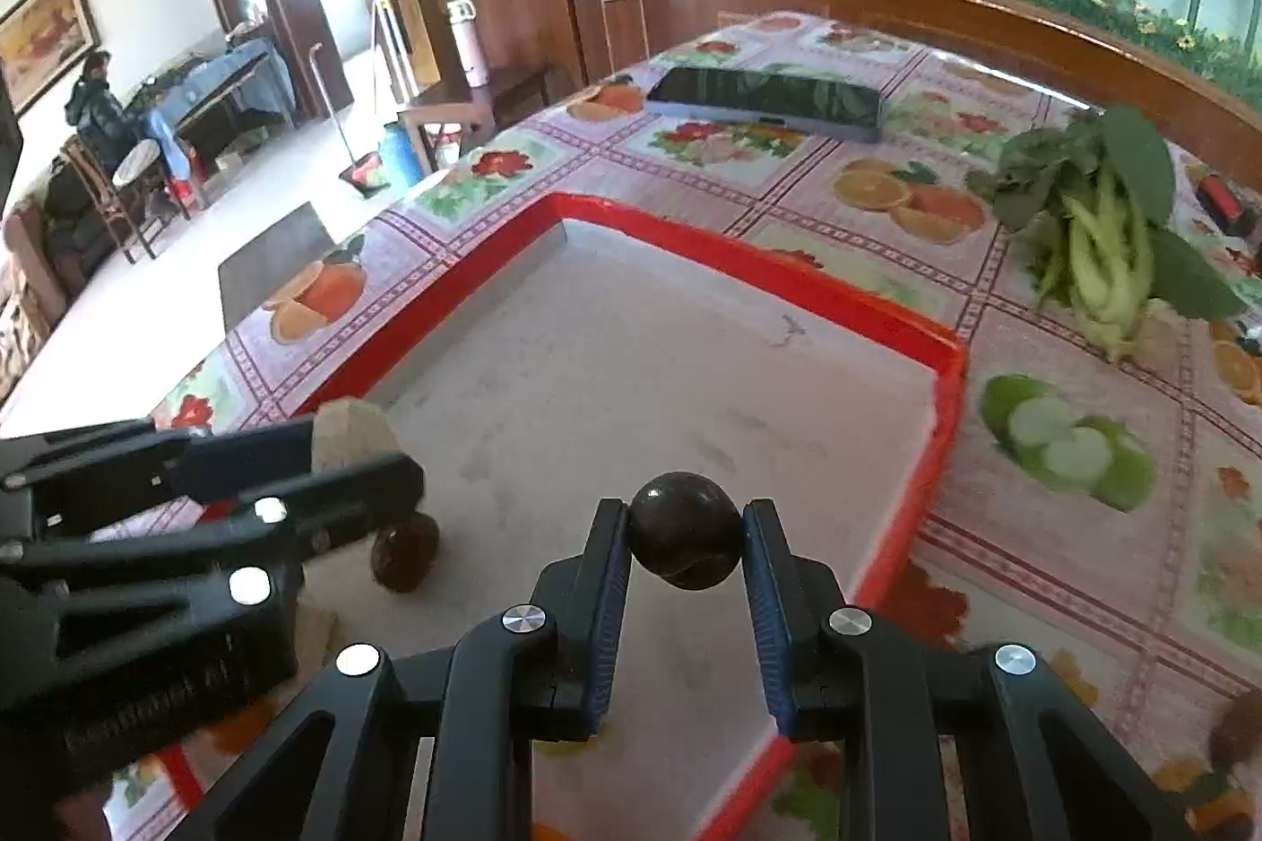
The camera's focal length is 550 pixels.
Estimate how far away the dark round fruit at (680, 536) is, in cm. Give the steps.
Physical size ≈ 2.3 cm
Endpoints: (656, 574), (716, 484)
Size in pixels = √((716 − 656)² + (574 − 484)²) = 108 px
Distance = focal length × physical size ÷ size in pixels = 550 × 2.3 ÷ 108 = 11.7 cm
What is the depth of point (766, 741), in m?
0.12
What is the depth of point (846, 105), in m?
0.33
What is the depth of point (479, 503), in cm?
17.9
